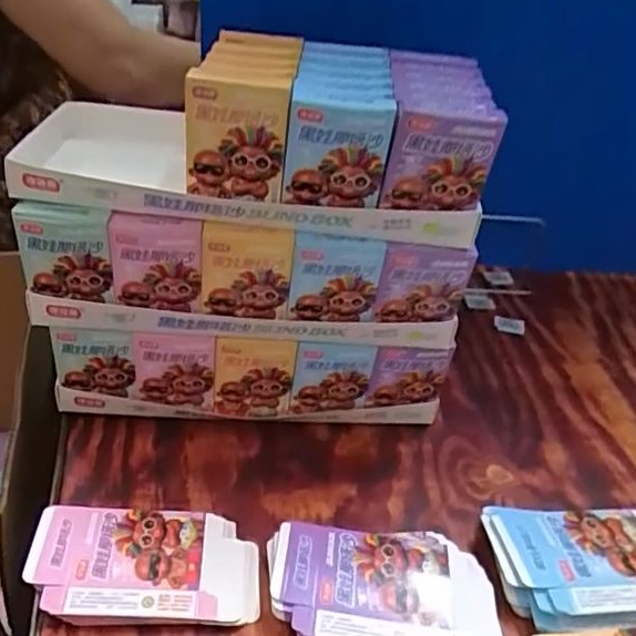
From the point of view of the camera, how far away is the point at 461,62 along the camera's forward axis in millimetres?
507

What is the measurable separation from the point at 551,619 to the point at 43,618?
1.105ft

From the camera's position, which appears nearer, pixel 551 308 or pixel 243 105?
pixel 243 105

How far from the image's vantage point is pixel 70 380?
1.717ft

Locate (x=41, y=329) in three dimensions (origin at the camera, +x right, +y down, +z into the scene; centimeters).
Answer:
(-22.0, 0.9, 49.8)

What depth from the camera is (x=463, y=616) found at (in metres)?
0.415

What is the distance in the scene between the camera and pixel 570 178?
2.414 feet

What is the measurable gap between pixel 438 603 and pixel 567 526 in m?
0.132

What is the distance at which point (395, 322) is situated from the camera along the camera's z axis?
1.666ft

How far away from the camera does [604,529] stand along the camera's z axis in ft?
1.610

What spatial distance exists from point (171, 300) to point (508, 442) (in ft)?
1.072

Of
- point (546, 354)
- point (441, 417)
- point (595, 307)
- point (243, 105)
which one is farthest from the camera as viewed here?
point (595, 307)

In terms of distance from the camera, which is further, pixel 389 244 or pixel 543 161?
pixel 543 161

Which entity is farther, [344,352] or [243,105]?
[344,352]

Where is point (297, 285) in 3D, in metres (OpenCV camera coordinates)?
(-0.016, -0.024, 0.480)

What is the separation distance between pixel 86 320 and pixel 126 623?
223mm

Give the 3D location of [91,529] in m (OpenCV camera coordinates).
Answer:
(-0.165, 0.154, 0.449)

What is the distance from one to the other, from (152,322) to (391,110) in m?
0.232

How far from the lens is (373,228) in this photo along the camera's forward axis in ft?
1.501

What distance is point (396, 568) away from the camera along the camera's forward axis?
440 mm

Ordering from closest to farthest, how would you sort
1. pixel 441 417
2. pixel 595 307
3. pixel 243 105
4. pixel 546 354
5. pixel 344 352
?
pixel 243 105 < pixel 344 352 < pixel 441 417 < pixel 546 354 < pixel 595 307

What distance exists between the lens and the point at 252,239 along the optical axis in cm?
46.0

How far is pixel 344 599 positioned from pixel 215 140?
1.040ft
